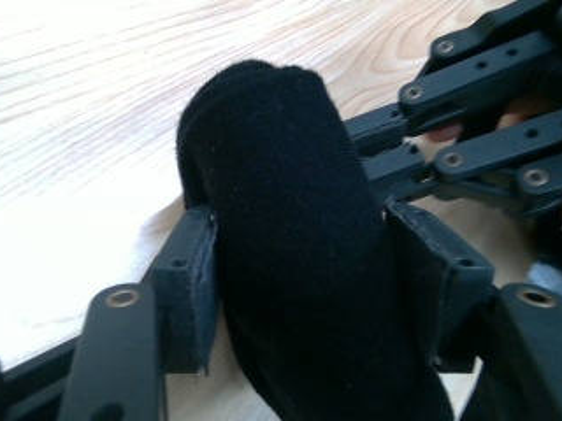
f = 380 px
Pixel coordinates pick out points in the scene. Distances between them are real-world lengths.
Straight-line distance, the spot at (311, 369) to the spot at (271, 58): 15 cm.
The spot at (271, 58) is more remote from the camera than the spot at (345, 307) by 10 cm.
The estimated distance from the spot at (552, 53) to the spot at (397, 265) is 10 cm.
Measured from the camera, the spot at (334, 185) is 8 cm away.
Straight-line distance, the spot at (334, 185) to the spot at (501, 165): 7 cm.
